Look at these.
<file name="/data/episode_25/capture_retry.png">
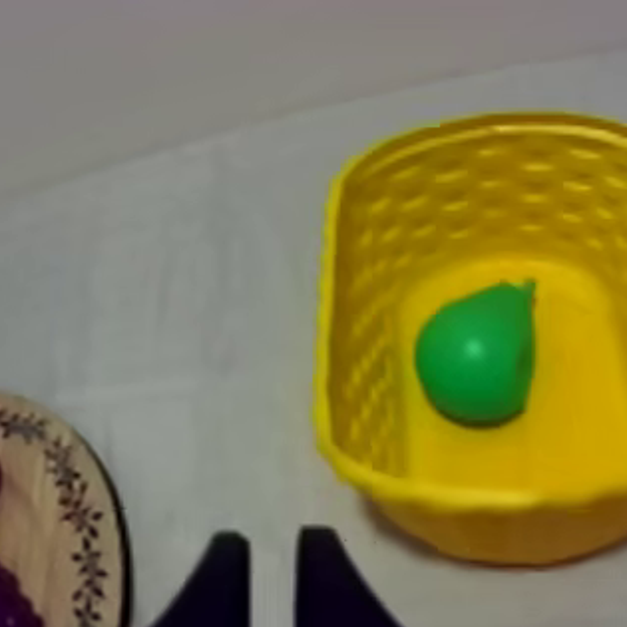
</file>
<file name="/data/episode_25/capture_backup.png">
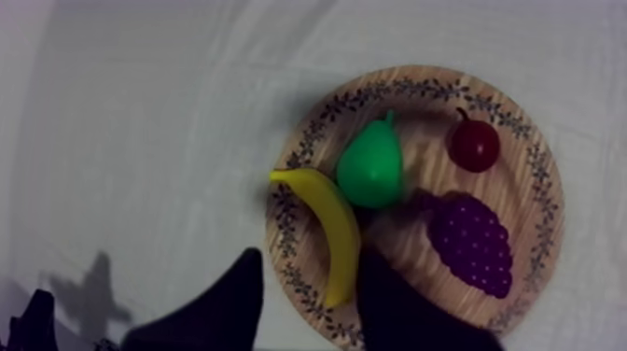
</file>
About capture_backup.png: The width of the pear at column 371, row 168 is 58 millimeters.
